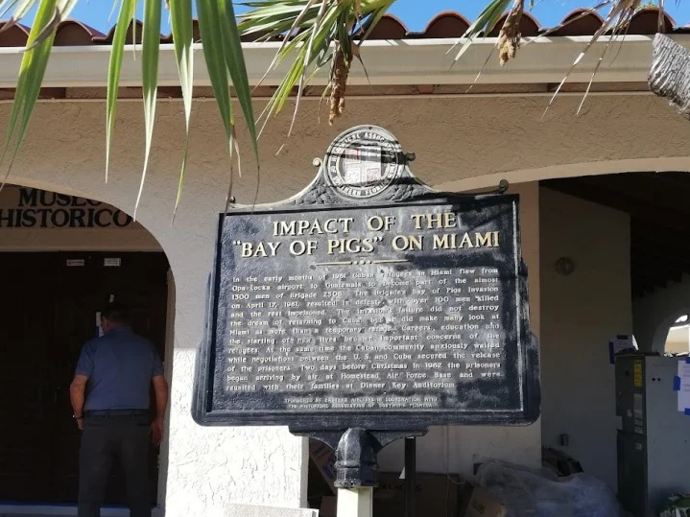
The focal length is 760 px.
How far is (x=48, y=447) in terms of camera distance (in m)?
7.08

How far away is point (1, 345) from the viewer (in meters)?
7.25

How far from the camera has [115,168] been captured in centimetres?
438

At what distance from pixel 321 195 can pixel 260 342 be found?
21.9 inches

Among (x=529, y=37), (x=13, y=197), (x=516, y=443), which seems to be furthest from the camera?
(x=13, y=197)

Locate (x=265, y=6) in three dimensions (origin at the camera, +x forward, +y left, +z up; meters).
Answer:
(3.73, 0.38, 1.20)

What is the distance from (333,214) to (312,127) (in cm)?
173

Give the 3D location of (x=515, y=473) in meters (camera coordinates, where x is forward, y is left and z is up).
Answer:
(5.77, -1.32, -1.66)

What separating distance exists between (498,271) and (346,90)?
207 centimetres

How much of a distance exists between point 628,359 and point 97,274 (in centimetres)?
486

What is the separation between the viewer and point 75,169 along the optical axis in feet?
14.4

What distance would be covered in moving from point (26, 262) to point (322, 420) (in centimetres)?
573

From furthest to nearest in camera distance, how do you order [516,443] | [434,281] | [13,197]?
[13,197] → [516,443] → [434,281]

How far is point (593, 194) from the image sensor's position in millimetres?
8020

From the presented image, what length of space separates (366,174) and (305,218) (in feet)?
0.85

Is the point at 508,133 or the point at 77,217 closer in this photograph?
the point at 508,133

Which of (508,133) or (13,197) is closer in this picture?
(508,133)

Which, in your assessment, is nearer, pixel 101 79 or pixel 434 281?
pixel 434 281

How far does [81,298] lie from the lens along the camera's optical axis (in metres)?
7.28

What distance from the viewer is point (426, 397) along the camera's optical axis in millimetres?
2395

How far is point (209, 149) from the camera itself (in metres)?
4.29

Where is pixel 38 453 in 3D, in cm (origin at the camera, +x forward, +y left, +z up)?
(706, 281, -179)

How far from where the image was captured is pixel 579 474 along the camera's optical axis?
5.98 metres
